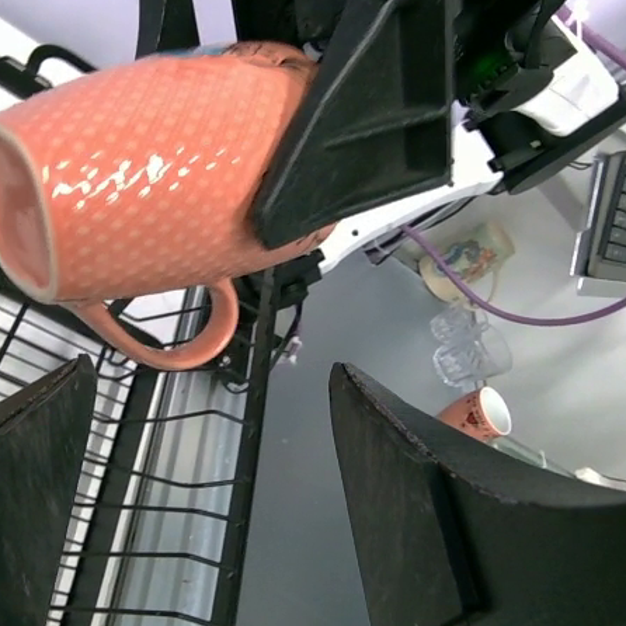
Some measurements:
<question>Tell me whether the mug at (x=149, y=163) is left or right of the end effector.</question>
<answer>Looks like left.</answer>
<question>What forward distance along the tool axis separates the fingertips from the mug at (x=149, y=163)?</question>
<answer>Approx. 3.6 centimeters.</answer>
